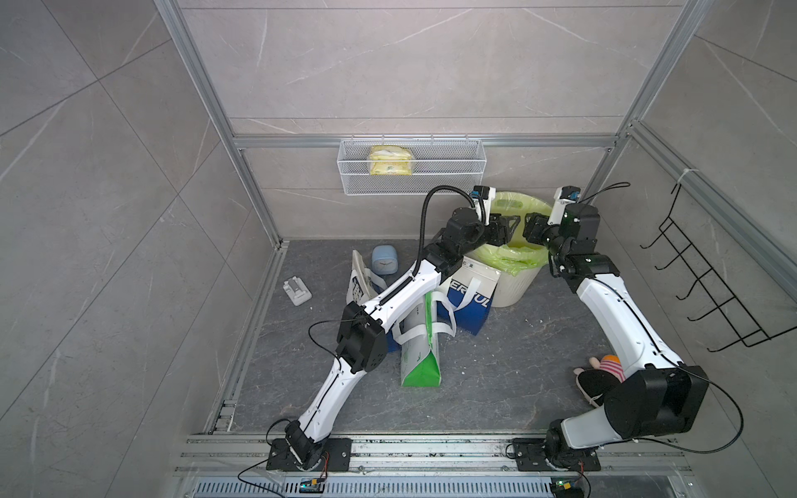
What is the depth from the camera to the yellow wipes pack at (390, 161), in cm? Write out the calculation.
Edge pixels: (370, 161), (411, 161)
Physical span ≈ 12.1 cm
Apparent span = 411 − 370 = 41 px
Focal length ≈ 300 px
Depth = focal length × physical span ÷ apparent span = 300 × 12.1 ÷ 41 = 88.5 cm
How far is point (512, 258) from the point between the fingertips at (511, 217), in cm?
10.7
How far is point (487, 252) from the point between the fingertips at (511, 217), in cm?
11.1
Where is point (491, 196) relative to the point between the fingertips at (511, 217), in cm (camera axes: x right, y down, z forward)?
-7.5, -3.7, -7.8
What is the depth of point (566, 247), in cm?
61.8
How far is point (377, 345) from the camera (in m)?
0.553
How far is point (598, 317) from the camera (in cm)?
53.2
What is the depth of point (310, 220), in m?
1.192
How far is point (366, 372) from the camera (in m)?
0.595
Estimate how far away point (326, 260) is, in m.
1.168
